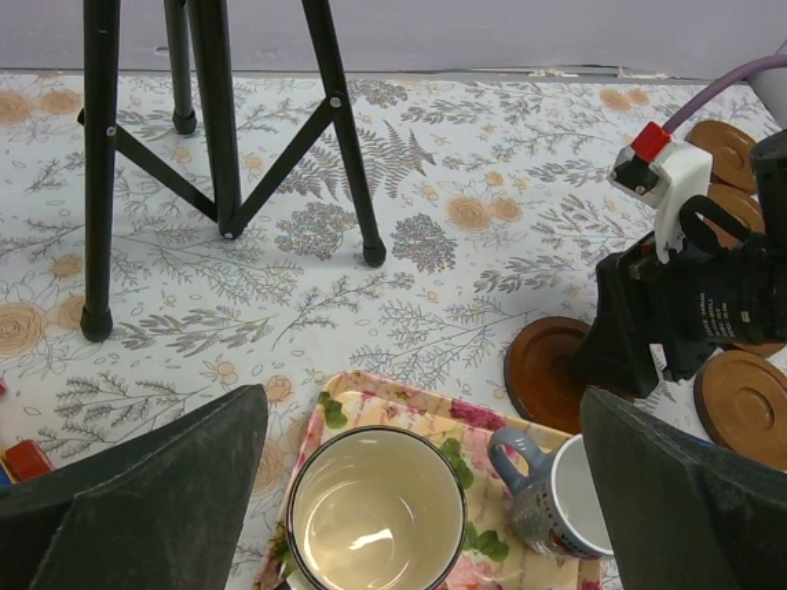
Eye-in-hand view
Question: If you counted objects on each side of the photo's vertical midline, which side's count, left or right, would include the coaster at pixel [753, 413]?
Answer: right

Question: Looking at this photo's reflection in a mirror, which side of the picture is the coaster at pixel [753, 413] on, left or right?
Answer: left

